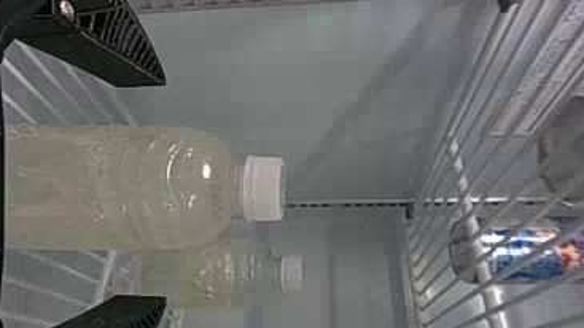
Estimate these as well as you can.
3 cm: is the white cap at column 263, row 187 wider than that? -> no
